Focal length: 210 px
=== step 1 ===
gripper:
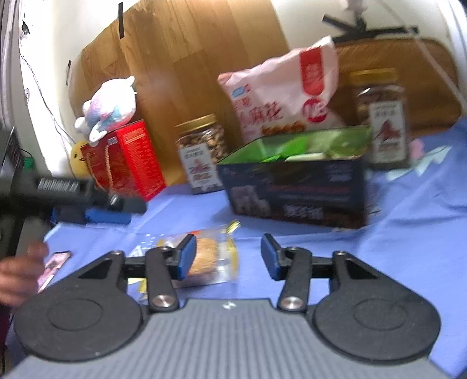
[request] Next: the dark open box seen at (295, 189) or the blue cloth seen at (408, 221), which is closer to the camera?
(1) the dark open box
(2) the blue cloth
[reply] 2
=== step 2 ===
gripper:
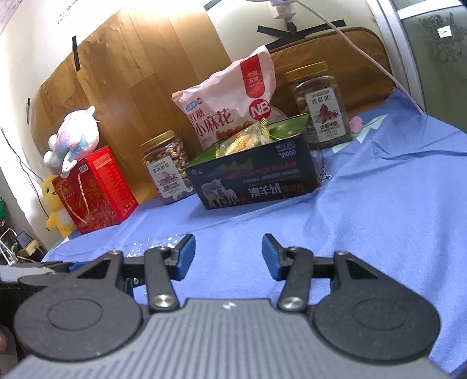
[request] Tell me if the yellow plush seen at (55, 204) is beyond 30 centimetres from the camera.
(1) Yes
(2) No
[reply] 1
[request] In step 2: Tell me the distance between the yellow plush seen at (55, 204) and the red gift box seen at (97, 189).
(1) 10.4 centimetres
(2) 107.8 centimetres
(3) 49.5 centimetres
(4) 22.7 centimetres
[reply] 4
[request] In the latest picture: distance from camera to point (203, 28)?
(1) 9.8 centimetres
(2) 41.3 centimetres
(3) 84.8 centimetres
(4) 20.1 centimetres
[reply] 2
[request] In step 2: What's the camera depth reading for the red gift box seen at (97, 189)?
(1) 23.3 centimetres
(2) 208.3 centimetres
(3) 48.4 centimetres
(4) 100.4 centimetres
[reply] 3
